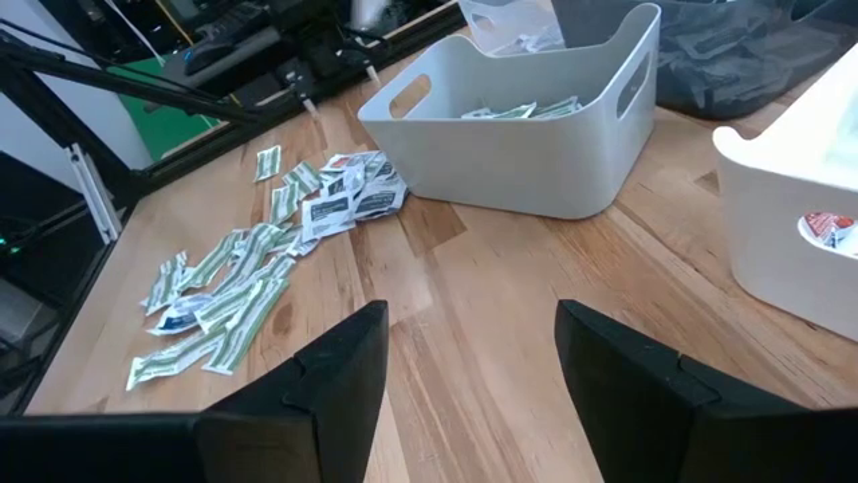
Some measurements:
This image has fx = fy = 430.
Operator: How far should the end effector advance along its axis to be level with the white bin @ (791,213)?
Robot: 54 millimetres
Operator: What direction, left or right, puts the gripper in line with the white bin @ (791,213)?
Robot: right
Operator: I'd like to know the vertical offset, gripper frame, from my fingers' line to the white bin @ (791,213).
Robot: 11 millimetres up
